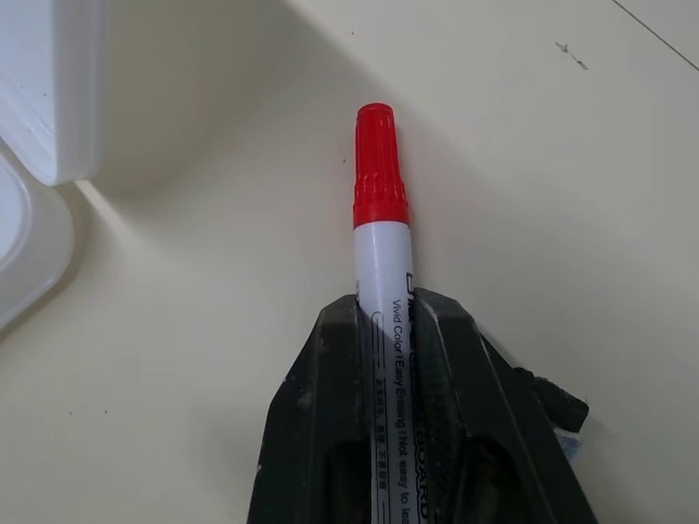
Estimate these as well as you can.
quick q: the surface at (393, 73) farther from cam than the red marker at (378, 213)? Return JSON.
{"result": true}

At what distance from the camera does the surface at (394, 386) appear? (in cm) A rough figure will do. Return JSON.
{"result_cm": 8}

In this image, which is closer: the surface at (569, 407) or the surface at (308, 46)? Return JSON.
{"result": "surface at (569, 407)"}

When you look at this photo, can you tell me which of the two, the surface at (679, 63) or the surface at (97, 234), is positioned farther away from the camera that took it? Return JSON.
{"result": "surface at (679, 63)"}

Report the point-to-point distance between the surface at (394, 386) and the red marker at (378, 213). (in cm) A rough figure will do. Return JSON.
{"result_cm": 4}

does the camera sit more than 20 cm from the surface at (377, 286)
Return JSON.
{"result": false}

